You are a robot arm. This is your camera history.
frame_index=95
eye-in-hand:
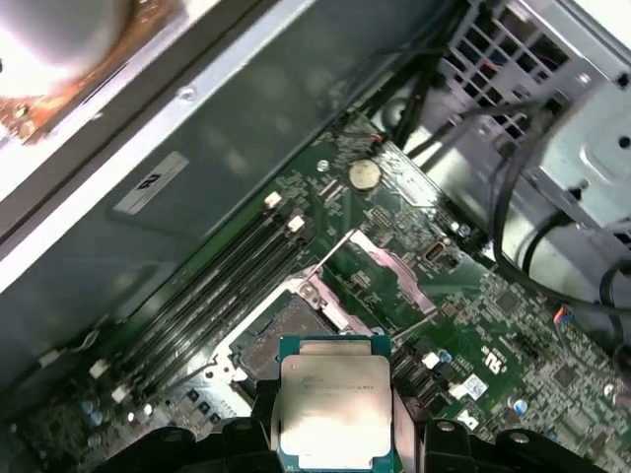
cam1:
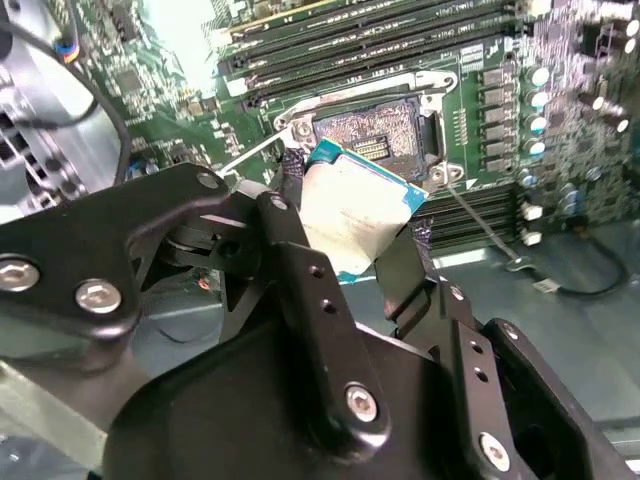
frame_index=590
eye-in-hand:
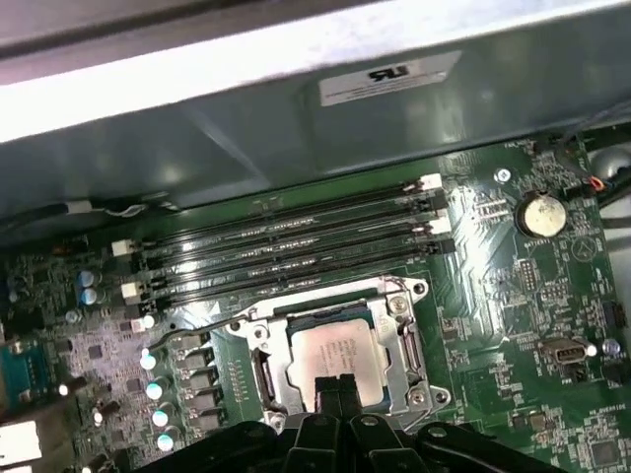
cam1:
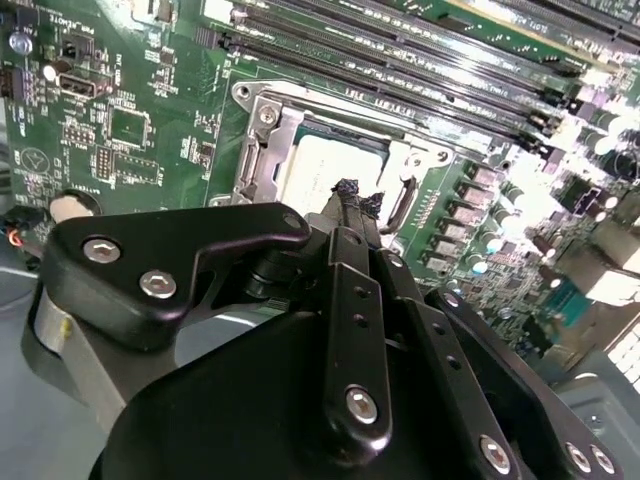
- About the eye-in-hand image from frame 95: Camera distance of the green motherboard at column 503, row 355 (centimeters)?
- 24.7 centimetres
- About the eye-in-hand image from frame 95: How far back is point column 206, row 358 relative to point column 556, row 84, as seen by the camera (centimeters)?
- 4.6 centimetres
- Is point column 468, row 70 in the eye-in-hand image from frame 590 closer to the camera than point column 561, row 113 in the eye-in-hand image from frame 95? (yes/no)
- yes
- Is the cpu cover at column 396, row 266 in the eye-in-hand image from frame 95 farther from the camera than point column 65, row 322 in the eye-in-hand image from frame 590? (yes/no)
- yes
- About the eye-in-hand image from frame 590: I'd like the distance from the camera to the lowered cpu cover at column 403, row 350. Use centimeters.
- 19.0 centimetres
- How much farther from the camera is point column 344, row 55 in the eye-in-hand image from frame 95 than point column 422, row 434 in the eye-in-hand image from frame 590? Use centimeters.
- 8.4 centimetres
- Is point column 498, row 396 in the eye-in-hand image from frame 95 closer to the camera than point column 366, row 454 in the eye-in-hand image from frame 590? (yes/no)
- no
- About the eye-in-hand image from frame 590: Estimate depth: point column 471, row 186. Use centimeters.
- 19.5 centimetres
